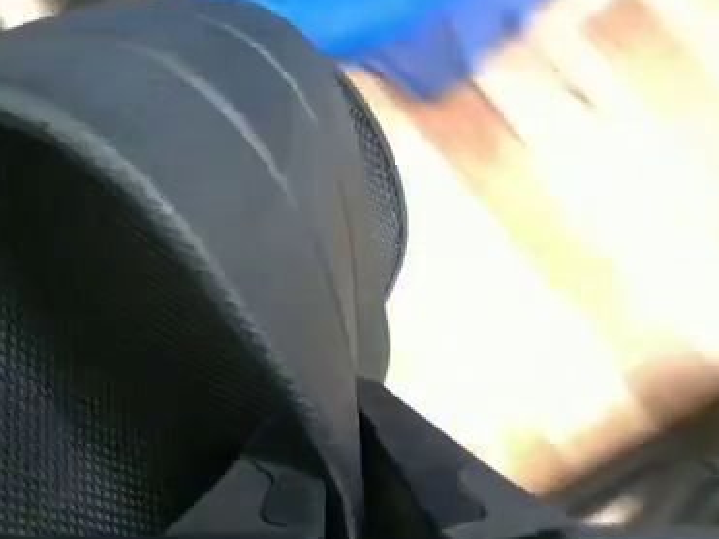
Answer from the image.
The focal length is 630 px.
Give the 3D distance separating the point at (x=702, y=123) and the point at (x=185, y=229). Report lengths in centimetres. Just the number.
34.4
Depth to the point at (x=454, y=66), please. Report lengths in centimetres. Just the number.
38.1
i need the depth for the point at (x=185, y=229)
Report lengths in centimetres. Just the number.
7.3
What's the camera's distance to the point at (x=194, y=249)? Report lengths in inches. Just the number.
2.9
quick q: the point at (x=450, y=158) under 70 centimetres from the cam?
Yes
